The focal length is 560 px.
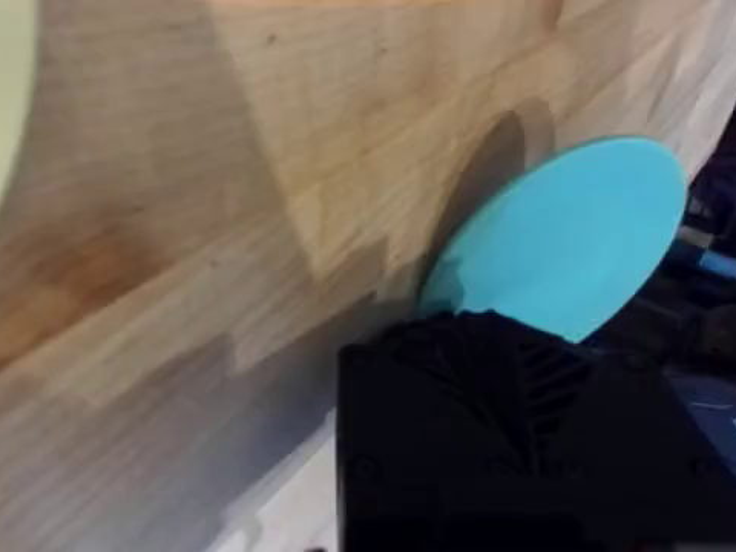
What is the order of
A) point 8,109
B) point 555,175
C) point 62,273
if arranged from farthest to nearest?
point 555,175, point 62,273, point 8,109

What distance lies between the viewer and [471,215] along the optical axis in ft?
0.584

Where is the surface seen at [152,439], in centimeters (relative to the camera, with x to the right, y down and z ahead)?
(-4.5, 3.4, 11.3)

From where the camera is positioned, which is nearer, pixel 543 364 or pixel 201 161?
pixel 201 161

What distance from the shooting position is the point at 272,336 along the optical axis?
13.3 centimetres

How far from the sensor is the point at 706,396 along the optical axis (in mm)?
479

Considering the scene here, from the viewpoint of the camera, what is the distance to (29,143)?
70 mm

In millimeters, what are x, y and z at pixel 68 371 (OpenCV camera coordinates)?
(-50, 16, 89)

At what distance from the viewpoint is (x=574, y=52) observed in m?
0.220

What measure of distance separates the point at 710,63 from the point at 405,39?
48.3cm

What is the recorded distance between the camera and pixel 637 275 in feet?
0.727

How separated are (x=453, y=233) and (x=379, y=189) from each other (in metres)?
0.042

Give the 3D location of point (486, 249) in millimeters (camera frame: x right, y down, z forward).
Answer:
(39, -9, 190)

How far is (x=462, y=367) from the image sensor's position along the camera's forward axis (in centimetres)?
16.5

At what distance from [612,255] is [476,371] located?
0.085 m

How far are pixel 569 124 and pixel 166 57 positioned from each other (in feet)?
0.699

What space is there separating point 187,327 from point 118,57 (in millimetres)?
52

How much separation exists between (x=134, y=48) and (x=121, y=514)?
0.093 metres

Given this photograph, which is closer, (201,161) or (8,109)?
(8,109)

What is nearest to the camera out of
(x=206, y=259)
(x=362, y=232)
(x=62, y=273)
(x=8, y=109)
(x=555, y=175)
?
(x=8, y=109)

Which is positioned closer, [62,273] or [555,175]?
[62,273]

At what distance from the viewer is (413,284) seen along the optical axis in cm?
17.6

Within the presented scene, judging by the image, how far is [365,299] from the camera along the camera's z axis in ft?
0.542
